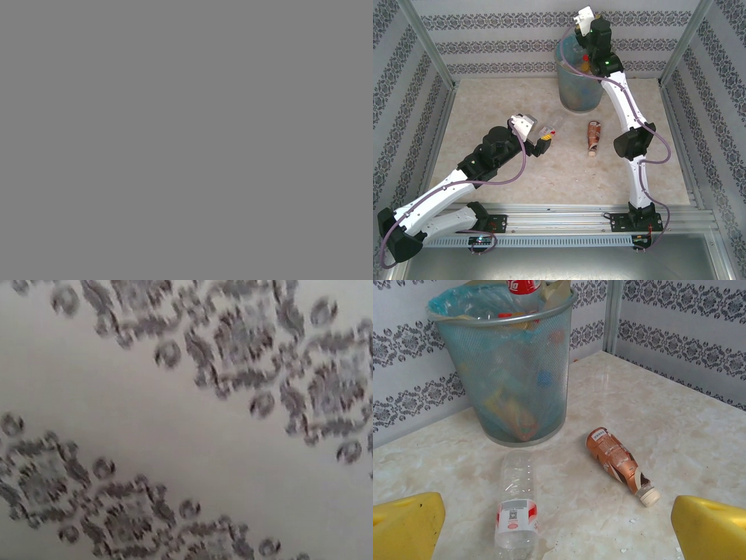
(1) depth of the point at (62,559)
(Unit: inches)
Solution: Depth: 11.3 in.
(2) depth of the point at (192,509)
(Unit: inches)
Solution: Depth: 10.9 in.
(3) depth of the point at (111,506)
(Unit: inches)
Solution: Depth: 10.7 in.
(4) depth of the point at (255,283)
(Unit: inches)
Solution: Depth: 8.9 in.
